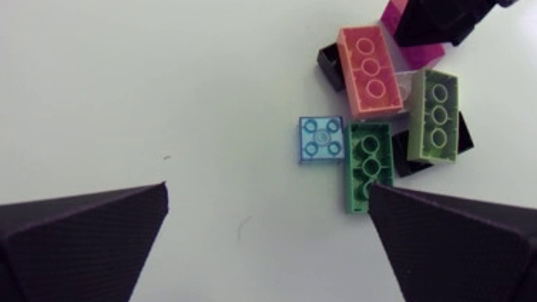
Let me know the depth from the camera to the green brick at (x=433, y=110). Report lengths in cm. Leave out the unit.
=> 20.3
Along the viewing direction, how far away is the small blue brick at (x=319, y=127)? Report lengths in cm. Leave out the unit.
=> 22.5
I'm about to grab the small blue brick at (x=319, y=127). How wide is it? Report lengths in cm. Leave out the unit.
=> 3.0
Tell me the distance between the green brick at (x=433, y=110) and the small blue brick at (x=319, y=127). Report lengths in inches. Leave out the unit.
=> 3.2
